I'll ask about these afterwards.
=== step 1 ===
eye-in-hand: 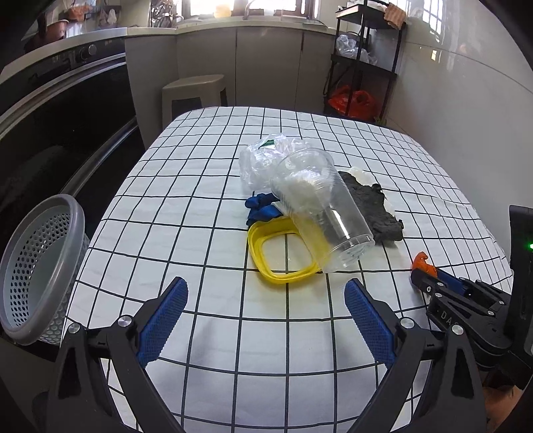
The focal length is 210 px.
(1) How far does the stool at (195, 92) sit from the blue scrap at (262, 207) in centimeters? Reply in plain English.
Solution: The direct distance between the blue scrap at (262, 207) and the stool at (195, 92) works out to 81.5 centimetres.
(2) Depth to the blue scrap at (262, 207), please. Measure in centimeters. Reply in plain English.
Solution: The z-distance from the camera to the blue scrap at (262, 207) is 20.8 centimetres.
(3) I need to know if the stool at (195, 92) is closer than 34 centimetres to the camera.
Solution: No.
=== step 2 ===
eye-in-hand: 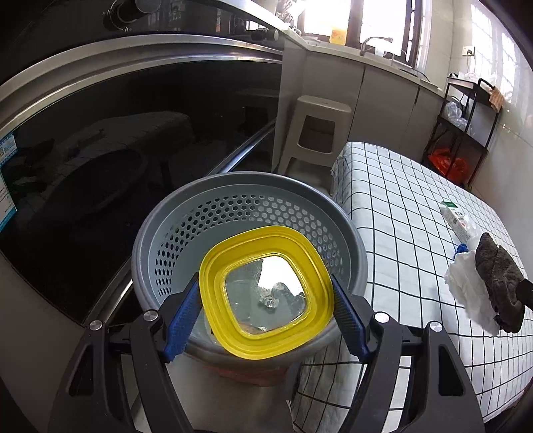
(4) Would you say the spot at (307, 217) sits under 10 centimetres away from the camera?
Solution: No.
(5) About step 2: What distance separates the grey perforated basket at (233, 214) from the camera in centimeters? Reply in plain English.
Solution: The estimated depth of the grey perforated basket at (233, 214) from the camera is 34.2 centimetres.
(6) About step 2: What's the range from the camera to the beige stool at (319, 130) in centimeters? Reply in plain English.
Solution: From the lens, the beige stool at (319, 130) is about 88.9 centimetres away.
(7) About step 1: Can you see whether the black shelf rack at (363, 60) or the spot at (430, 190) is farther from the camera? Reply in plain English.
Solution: Of the black shelf rack at (363, 60) and the spot at (430, 190), the one with the larger depth is the black shelf rack at (363, 60).
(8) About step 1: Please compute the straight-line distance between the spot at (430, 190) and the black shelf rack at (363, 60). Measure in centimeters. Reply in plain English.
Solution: The distance of the spot at (430, 190) from the black shelf rack at (363, 60) is about 69.4 centimetres.
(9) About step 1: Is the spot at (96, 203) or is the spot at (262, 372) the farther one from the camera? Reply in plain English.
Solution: For the spot at (96, 203) versus the spot at (262, 372), the deeper object is the spot at (96, 203).
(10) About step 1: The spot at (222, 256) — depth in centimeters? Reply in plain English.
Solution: The camera sees the spot at (222, 256) at a depth of 19.4 centimetres.
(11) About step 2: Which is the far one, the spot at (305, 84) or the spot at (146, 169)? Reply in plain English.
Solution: Checking the spot at (305, 84) against the spot at (146, 169), the farther from the camera turns out to be the spot at (305, 84).
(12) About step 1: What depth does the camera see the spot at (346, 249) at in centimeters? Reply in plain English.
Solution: The scene depth at the spot at (346, 249) is 13.7 centimetres.
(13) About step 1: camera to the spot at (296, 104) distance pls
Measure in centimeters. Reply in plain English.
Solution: From the lens, the spot at (296, 104) is about 105.1 centimetres away.
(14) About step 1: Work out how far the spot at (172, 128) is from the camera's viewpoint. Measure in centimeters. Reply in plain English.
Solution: The range from the camera to the spot at (172, 128) is 39.4 centimetres.
